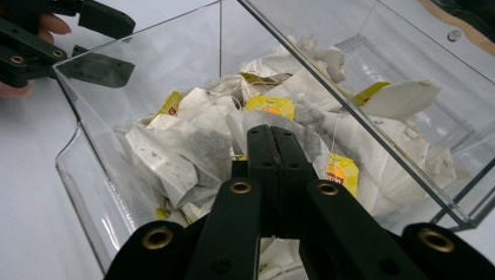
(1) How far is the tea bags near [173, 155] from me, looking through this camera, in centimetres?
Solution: About 12.6 centimetres.
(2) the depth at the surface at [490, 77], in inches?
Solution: About 11.2 inches.
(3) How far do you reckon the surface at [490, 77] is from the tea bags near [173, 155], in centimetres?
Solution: About 35.5 centimetres.
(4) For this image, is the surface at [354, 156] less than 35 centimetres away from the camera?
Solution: Yes.
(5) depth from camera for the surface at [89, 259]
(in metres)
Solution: About 0.164 metres.
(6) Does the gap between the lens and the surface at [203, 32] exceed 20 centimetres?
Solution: No.
